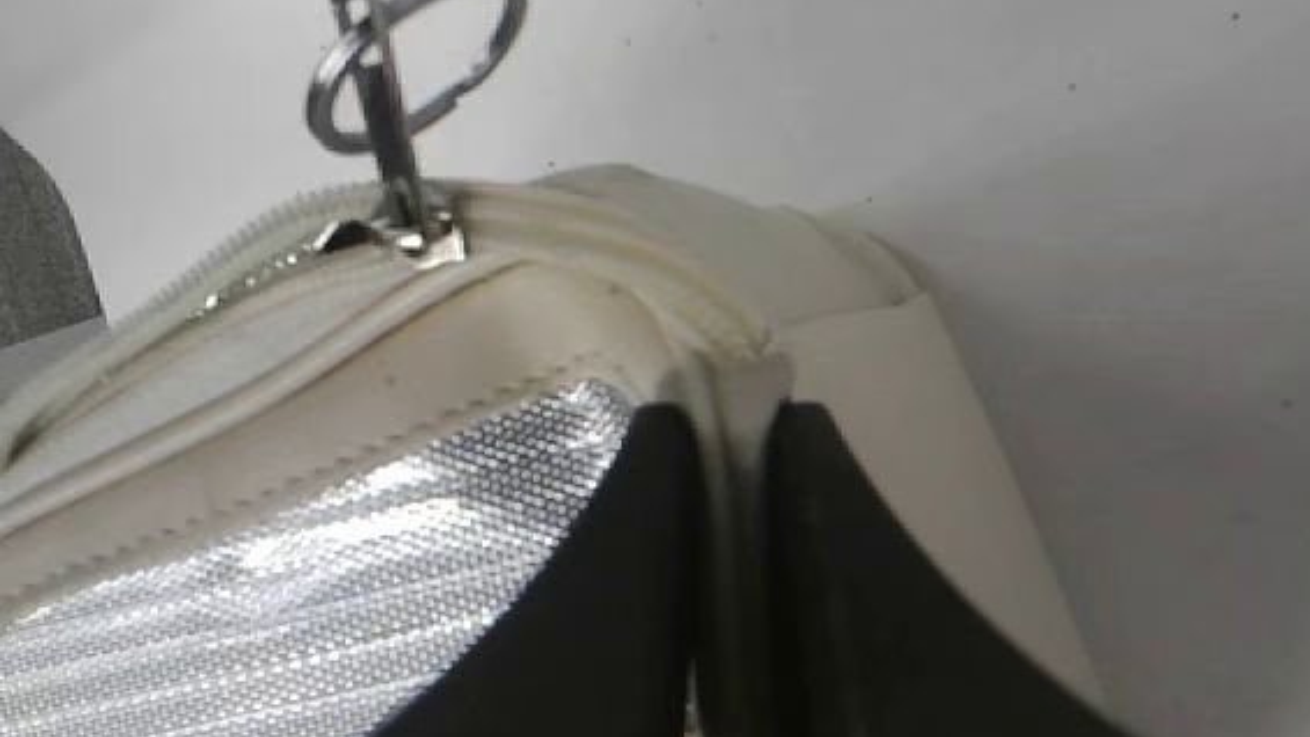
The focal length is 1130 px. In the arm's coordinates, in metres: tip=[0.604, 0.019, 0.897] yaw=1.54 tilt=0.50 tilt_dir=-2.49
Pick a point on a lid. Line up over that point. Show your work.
Lid: pixel (738, 448)
Where the gripper would land: (909, 362)
Offset right in the picture ≈ 0.004 m
Offset up in the picture ≈ 0.009 m, ignoring height (the point only appears below the landing spot because of the viewpoint)
Picture right, in the arm's axes = (cos(yaw), sin(yaw)) = (cos(1.54), sin(1.54)) = (0.031, 1.000)
Picture up, in the arm's axes = (-sin(yaw), cos(yaw)) = (-1.000, 0.031)
Move = offset right × picture right + offset up × picture up = 0.004 × (0.031, 1.000) + 0.009 × (-1.000, 0.031) = (-0.009, 0.004) m
Goal = tip + move = (0.604, 0.019) + (-0.009, 0.004) = (0.595, 0.023) m
Distance to move = √((-0.009)² + 0.004²) = 0.010 m
Lined up before moving (within 0.02 m)? 0.010 < 0.02, so yes
